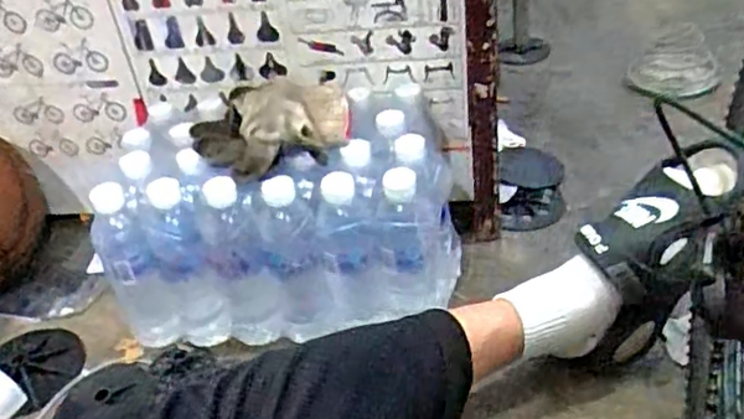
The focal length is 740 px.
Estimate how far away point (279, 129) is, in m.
0.742
